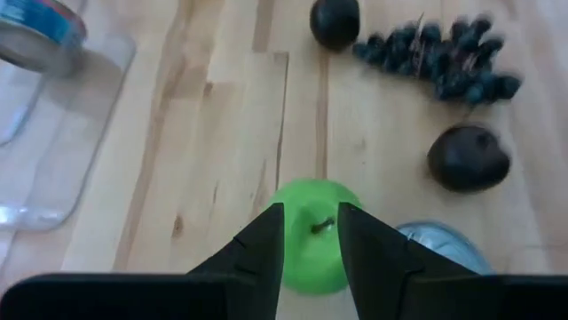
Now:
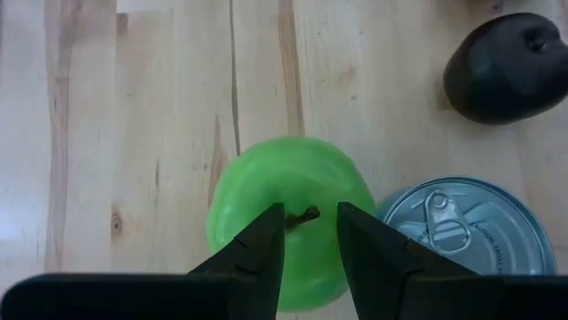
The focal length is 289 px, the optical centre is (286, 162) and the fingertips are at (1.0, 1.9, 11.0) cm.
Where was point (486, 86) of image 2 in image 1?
[453, 166]
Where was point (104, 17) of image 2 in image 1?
[197, 82]
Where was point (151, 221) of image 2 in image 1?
[204, 228]
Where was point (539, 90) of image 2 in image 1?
[483, 173]
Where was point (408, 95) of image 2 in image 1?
[403, 166]
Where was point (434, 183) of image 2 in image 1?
[415, 224]
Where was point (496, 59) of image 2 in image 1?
[459, 150]
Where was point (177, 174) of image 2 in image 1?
[229, 198]
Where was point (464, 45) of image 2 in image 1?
[440, 138]
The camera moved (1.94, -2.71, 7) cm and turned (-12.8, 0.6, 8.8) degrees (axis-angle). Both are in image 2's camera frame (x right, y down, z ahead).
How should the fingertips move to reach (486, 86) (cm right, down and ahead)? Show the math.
Match in image 1: (453, 166)
Lens distortion: small
Without the rotation = (453, 166) rotated by (12.8, -0.6, -8.8) degrees = (448, 75)
Shift in x = 448 - 486 = -38 px
Pixels from centre = 448 - 286 = 162 px
Depth = (focal length * move right - pixels from centre * move ahead) / shift = (289 * 1.94 - 162 * 7) / (-38) = (560.66 - 1134) / (-38) = -573.34 / (-38) = 15.1 cm
Right of the camera: about 10.7 cm
Down from the camera: about -4.0 cm
Offset = (right, down, depth) - fingertips = (10.7, -4.0, 15.1) - (1.0, 1.9, 11.0) = (9.7, -5.9, 4.1) cm
Between the fingers? no
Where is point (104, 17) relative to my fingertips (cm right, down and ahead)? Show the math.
Match in image 1: (197, 82)
Lens distortion: small
Without the rotation = (197, 82) rotated by (12.8, -0.6, -8.8) degrees = (168, 23)
Shift in x = 168 - 104 = 64 px
Pixels from centre = 168 - 286 = -118 px
Depth = (focal length * move right - pixels from centre * move ahead) / shift = (289 * 1.94 - (-118) * 7) / 64 = (560.66 - (-826)) / 64 = 1386.66 / 64 = 21.7 cm
Right of the camera: about -13.9 cm
Down from the camera: about -11.1 cm
Offset = (right, down, depth) - fingertips = (-13.9, -11.1, 21.7) - (1.0, 1.9, 11.0) = (-14.9, -13.0, 10.7) cm
Between the fingers? no
